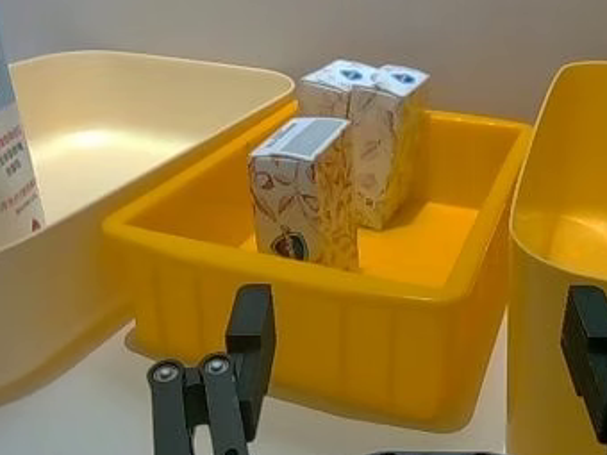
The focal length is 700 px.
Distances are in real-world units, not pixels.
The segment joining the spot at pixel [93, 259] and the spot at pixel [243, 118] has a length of 0.148 meters.
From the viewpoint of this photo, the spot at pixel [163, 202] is 0.378 meters away.
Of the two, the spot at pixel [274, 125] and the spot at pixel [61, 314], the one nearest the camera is the spot at pixel [61, 314].
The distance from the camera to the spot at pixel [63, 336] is 0.363 meters.
